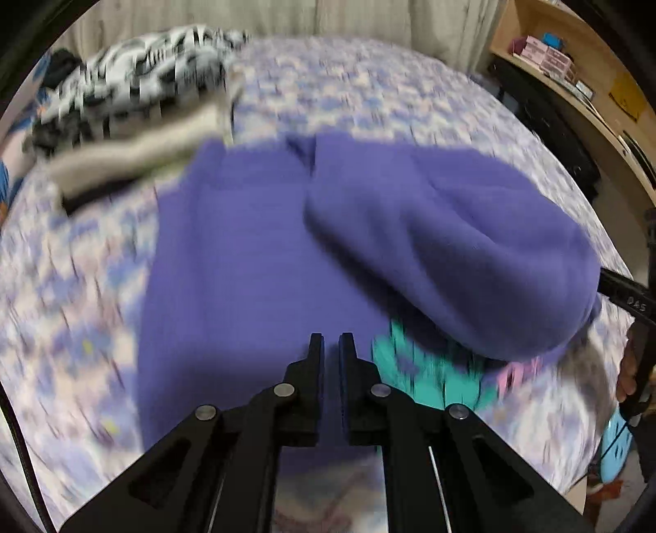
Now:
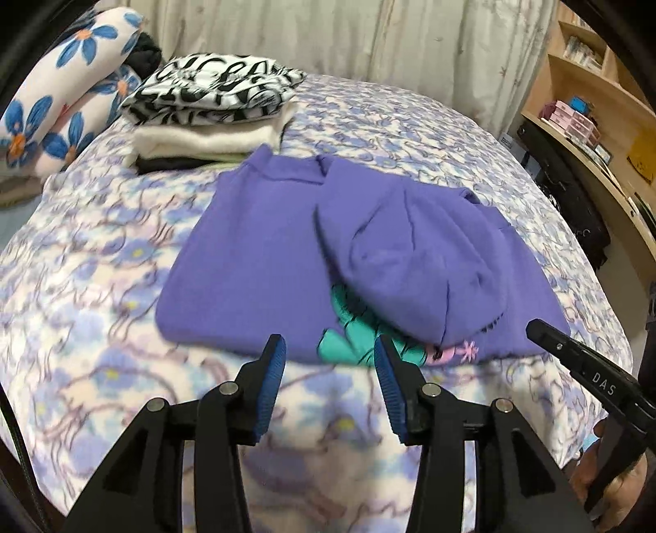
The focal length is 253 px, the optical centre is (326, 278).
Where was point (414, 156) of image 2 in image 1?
[398, 111]
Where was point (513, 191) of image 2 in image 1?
[507, 137]
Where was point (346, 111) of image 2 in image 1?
[304, 70]
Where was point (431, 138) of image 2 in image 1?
[408, 87]
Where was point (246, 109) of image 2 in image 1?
[176, 95]
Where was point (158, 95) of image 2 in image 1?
[59, 118]
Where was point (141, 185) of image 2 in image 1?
[72, 233]
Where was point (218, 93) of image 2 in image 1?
[134, 87]
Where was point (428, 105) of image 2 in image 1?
[390, 51]
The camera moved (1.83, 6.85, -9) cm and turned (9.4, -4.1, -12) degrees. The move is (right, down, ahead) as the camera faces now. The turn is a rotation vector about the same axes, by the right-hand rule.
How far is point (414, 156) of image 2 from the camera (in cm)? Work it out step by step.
In image 1: (398, 111)
Lens distortion: too large to triangulate
Estimated depth ≈ 49.7 cm
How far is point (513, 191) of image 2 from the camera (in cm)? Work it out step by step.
In image 1: (507, 137)
Lens distortion: too large to triangulate
Estimated depth ≈ 54.6 cm
